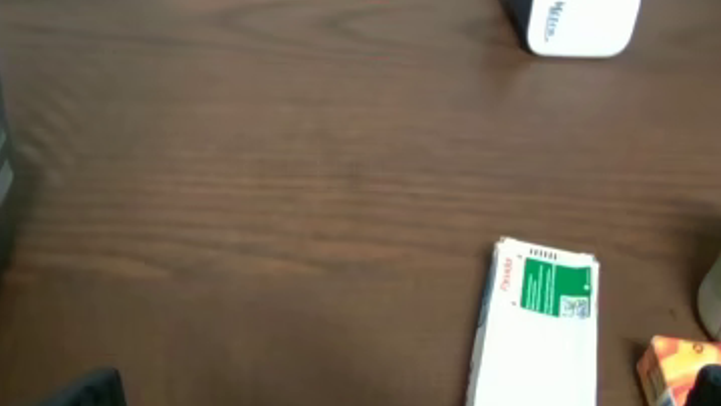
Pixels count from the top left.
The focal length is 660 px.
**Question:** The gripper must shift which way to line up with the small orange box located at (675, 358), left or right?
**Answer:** I'd say right.

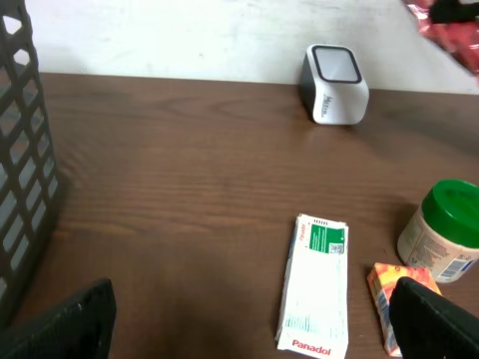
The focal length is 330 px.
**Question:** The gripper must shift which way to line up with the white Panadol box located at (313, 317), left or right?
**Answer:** I'd say right.

